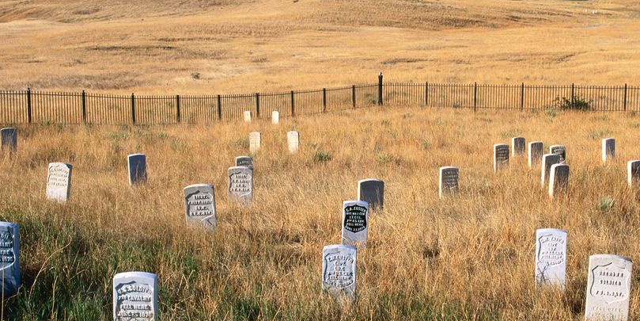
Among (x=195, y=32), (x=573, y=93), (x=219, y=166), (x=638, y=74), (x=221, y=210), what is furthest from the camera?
(x=195, y=32)

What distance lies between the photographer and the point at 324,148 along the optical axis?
16.5 m

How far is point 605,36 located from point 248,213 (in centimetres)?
5405

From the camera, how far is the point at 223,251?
7.51m

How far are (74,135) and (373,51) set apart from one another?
33.9 meters

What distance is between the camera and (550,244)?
6.60m

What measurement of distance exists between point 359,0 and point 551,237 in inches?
2975

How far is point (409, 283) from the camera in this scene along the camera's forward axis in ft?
20.9

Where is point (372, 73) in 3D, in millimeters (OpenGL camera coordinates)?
(2552, 4249, -38469)

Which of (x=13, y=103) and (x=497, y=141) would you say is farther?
(x=13, y=103)

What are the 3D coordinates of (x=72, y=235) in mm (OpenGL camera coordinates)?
(-2338, -702, -7420)

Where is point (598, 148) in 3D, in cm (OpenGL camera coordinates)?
(599, 25, -1691)

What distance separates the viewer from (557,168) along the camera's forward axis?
1030cm

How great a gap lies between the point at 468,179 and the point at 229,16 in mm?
63721

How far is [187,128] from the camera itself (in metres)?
21.2

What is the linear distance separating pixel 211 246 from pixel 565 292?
3219mm

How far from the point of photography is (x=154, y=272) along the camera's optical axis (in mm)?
6534

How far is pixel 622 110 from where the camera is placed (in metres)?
25.8

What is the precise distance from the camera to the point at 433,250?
25.9 feet

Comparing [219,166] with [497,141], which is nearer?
[219,166]

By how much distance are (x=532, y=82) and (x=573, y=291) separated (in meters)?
29.0

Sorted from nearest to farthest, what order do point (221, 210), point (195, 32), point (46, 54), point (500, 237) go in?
point (500, 237) → point (221, 210) → point (46, 54) → point (195, 32)

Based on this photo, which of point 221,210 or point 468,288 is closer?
point 468,288
